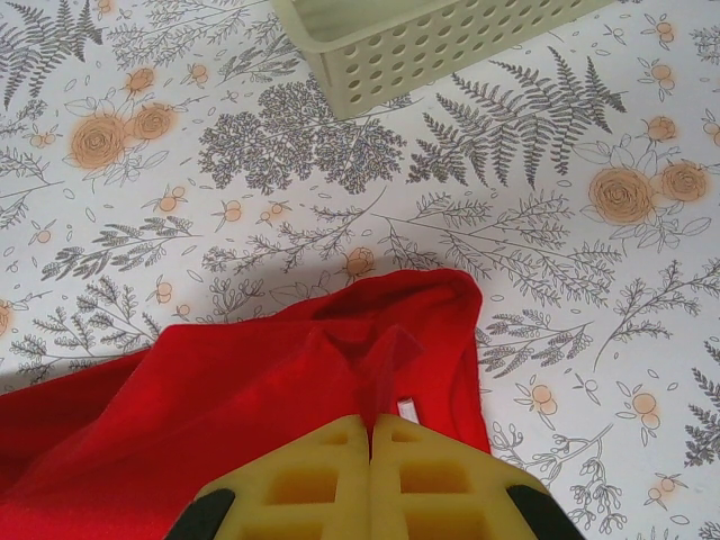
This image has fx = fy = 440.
* **extra camera distance the surface at [602, 134] compared to the small pale tag at [406, 407] (m):** 0.048
* **larger camera distance the surface at [124, 104] or the surface at [665, 332]:** surface at [124, 104]
* **the small pale tag at [406, 407]–the surface at [214, 60] distance (m):** 0.284
